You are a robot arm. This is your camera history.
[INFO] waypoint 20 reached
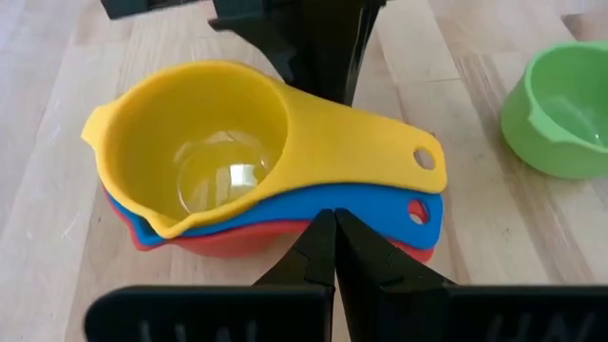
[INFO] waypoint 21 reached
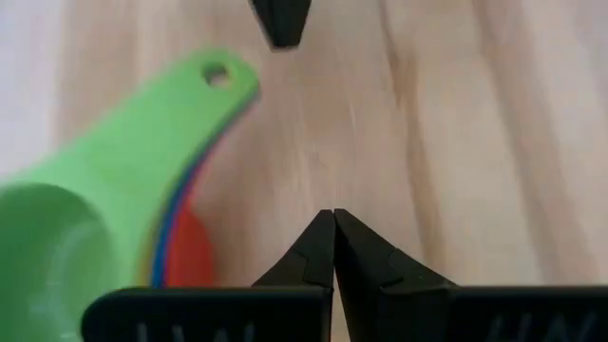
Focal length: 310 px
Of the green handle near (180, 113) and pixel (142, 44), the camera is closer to the green handle near (180, 113).
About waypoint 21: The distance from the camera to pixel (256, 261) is 144 millimetres.
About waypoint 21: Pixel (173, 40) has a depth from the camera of 175 millimetres.
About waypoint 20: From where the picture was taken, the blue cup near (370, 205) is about 114 millimetres away.
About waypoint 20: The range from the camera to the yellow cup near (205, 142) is 155 millimetres.
